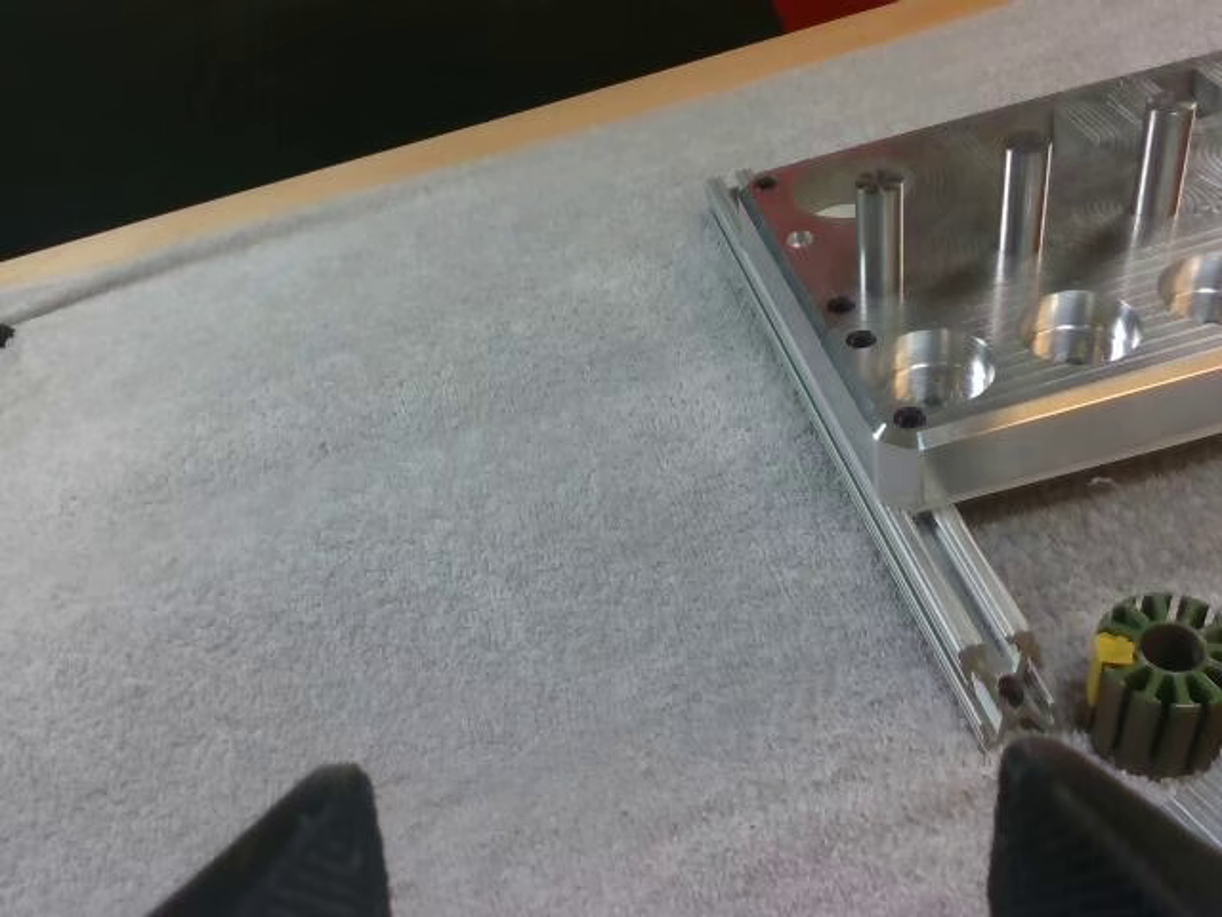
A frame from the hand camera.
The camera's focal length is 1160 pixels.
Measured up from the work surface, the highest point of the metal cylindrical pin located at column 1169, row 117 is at 98mm.
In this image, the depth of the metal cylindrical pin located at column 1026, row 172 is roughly 407mm.
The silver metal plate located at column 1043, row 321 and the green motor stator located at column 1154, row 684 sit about 141mm from each other.
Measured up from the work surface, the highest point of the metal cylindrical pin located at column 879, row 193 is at 99mm.
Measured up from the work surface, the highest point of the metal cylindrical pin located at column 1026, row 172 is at 99mm.
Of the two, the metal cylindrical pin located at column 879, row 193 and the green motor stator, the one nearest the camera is the green motor stator.
